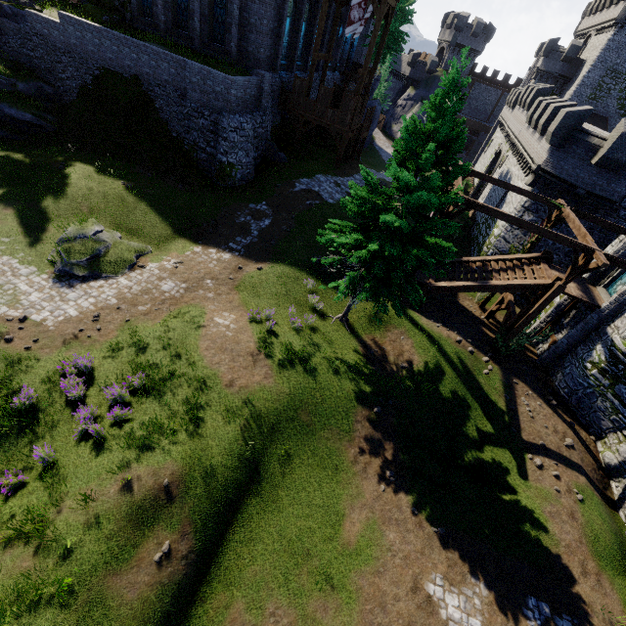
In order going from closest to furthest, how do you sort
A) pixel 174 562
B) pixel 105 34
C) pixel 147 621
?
pixel 147 621, pixel 174 562, pixel 105 34

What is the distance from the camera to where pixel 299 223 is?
797 inches

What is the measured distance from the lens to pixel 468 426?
46.0ft

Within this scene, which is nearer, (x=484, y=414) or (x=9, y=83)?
(x=484, y=414)

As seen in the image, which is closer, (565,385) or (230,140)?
(565,385)

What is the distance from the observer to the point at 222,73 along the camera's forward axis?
19375mm

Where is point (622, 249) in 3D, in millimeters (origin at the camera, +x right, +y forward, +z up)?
(15887, 16062, 3238)

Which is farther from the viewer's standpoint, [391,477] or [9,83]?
[9,83]

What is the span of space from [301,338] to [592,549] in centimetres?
1331

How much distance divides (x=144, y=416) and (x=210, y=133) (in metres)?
19.1

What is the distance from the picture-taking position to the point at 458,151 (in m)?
10.2

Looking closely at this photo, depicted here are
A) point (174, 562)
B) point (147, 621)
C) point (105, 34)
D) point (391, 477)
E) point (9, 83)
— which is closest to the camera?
point (147, 621)

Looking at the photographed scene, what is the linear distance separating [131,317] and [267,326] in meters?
6.24

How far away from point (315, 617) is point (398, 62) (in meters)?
75.3

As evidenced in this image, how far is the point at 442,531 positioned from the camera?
35.2ft

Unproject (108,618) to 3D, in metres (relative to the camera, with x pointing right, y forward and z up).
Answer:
(-4.63, 7.07, -6.90)

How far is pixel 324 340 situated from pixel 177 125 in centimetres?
1882

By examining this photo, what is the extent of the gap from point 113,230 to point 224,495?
15.2 m

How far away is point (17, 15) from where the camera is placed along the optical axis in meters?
22.3

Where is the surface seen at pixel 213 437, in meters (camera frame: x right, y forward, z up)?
(-3.33, 10.49, -4.18)

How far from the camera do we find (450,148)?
410 inches

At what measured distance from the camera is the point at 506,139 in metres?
35.3

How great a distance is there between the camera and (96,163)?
765 inches
